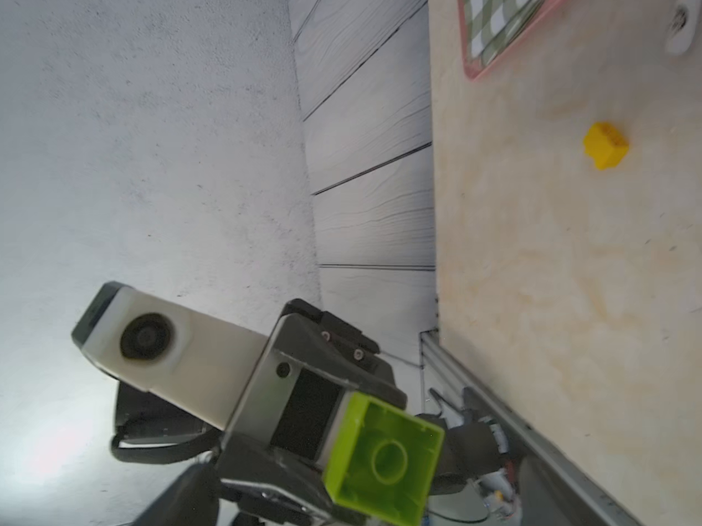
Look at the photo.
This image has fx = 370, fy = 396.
A grasp on the small lime-green square plastic brick located at (385, 450) requires a jaw opening of about 3.4 cm.
From the lens, the pink tray is about 35.2 cm away.
